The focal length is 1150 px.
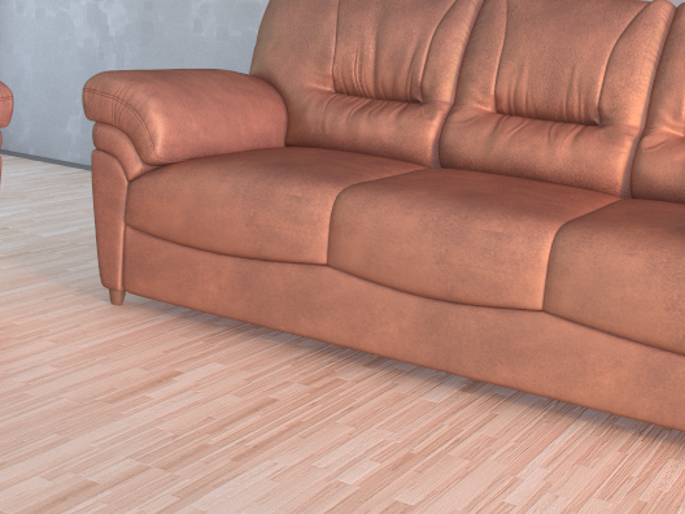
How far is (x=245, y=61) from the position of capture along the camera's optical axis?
4.93 m

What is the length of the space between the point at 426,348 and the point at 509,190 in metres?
0.48

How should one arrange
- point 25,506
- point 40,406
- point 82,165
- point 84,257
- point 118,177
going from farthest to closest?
point 82,165
point 84,257
point 118,177
point 40,406
point 25,506

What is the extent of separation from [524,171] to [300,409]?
1.03 meters

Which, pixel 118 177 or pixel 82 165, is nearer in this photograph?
pixel 118 177

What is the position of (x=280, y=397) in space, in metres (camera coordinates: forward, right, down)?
(2.63, -0.14, 0.32)

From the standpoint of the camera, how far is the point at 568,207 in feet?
9.21

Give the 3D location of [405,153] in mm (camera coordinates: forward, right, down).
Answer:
(3369, 183, -301)

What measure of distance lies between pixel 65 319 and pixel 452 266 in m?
1.08

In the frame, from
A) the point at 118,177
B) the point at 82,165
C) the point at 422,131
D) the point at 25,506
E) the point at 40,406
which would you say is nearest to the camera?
the point at 25,506

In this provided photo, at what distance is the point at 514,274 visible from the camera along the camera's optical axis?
262 cm

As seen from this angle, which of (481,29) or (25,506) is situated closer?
(25,506)

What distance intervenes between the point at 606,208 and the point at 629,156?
1.01ft

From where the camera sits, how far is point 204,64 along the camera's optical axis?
5030mm

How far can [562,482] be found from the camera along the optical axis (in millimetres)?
2310

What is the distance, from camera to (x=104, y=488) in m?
2.08

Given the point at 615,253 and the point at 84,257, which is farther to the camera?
the point at 84,257

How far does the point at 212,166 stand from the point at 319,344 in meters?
0.55

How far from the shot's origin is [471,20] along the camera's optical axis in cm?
342

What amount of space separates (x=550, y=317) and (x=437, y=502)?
630 millimetres

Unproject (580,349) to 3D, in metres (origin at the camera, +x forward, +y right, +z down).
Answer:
(2.58, 0.53, 0.21)

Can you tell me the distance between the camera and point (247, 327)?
3.15 metres

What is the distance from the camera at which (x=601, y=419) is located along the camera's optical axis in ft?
8.80
